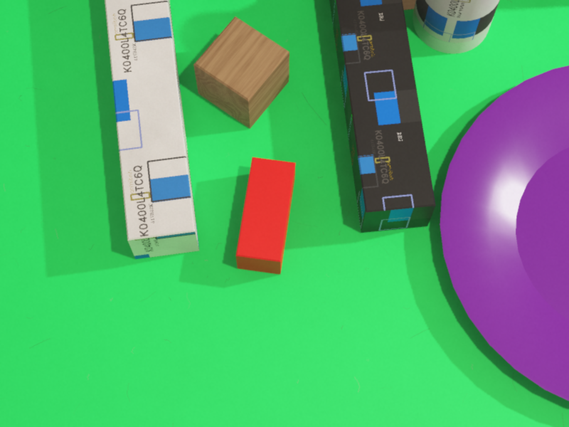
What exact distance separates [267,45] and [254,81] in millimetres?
27

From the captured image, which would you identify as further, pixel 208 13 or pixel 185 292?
pixel 208 13

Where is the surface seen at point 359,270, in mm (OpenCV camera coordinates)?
(47, 36, 669)

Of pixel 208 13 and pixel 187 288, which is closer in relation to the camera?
pixel 187 288

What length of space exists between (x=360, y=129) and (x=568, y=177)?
0.142m

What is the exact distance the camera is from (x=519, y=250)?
67.0cm

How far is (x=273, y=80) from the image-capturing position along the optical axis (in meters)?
0.682

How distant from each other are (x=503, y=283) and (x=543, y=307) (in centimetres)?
2.8

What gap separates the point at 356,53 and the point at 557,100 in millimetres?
136

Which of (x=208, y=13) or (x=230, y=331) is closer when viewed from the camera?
(x=230, y=331)

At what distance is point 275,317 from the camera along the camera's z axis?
0.659 meters

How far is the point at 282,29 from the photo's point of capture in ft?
2.388

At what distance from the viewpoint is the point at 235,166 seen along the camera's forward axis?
693 mm

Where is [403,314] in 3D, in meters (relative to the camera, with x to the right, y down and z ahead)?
(0.074, 0.062, 0.660)

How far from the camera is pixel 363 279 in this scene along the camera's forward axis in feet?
2.190

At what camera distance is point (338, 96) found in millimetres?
711

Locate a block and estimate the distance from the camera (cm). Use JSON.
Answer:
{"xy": [242, 72], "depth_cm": 66.8}

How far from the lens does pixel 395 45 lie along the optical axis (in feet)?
2.228
